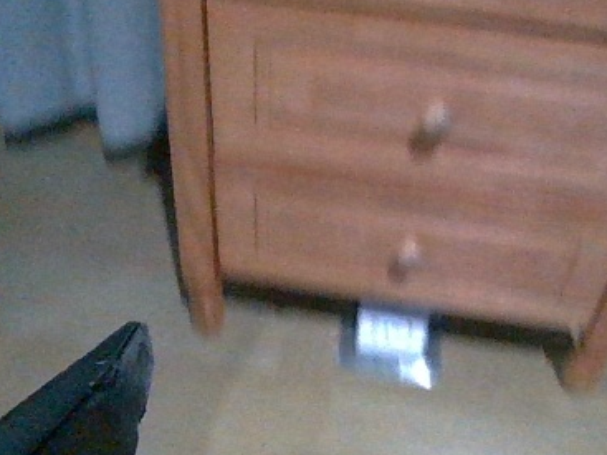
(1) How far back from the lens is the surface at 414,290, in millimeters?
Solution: 622
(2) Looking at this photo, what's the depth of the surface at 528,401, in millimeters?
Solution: 700
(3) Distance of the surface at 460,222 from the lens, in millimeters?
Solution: 552
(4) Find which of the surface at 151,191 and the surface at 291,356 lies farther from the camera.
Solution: surface at 151,191
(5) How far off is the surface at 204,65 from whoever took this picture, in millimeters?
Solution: 497
